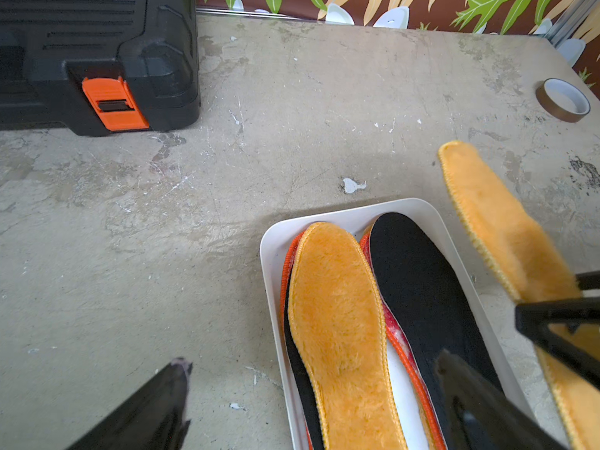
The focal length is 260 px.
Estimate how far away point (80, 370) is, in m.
0.202
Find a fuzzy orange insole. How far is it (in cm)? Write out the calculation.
Location: (335, 315)
Edges: (299, 353), (385, 337)
Apparent size = √((385 - 299)² + (353 - 337)²) = 87 px
Real size ≈ 7.2 cm
Depth = focal length · real size / apparent size = 260 · 7.2 / 87 = 21.5 cm
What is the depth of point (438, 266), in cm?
26.0
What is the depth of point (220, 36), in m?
0.397
